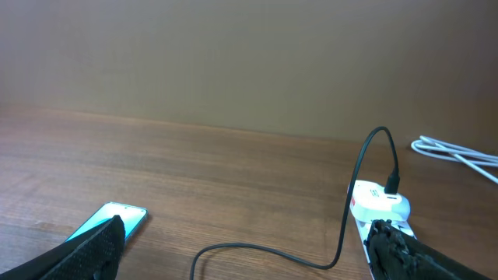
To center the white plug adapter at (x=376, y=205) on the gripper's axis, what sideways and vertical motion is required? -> right 17 cm, down 14 cm
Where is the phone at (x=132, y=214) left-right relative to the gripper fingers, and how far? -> left 16 cm
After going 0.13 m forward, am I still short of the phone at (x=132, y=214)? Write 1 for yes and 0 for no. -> 1
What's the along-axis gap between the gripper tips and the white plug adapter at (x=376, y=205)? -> approx. 19 cm
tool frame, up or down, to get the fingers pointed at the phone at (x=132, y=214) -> down
